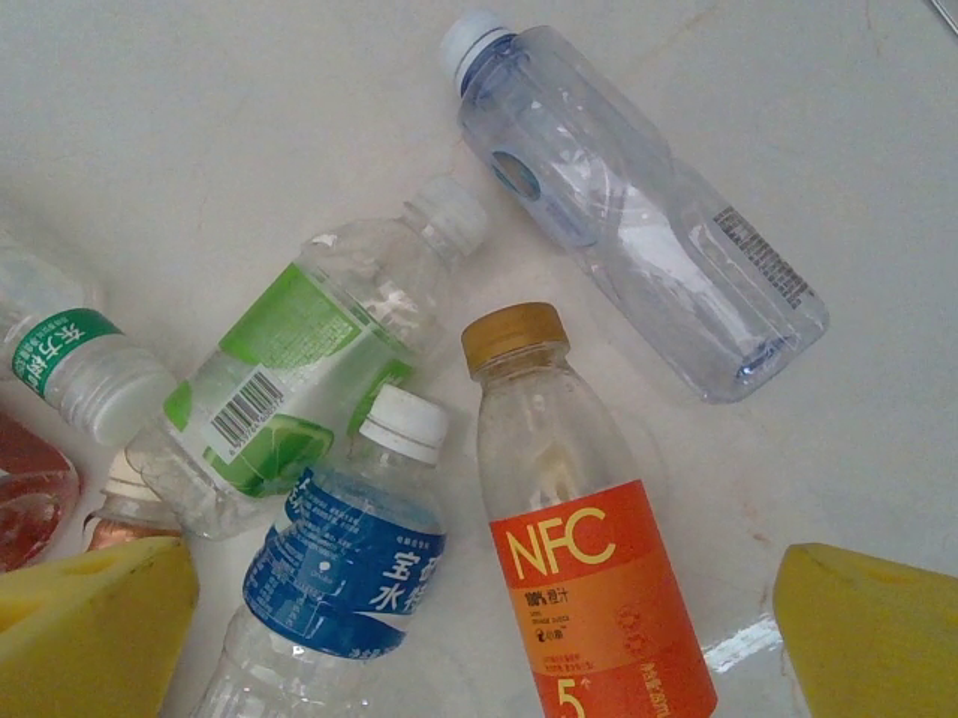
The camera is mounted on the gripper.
After a horizontal flip of the image, would the green-labelled bottle seen at x=285, y=382 sit on the right side of the orange NFC bottle seen at x=592, y=569? Yes.
If the orange NFC bottle seen at x=592, y=569 were nudged slightly to the right in the image, would the gap between it and the green-labelled bottle seen at x=285, y=382 in the photo shrink? No.
When listing objects in order starting from the image's right edge, does the blue-labelled bottle seen at x=352, y=576 come after or before the gripper? After.
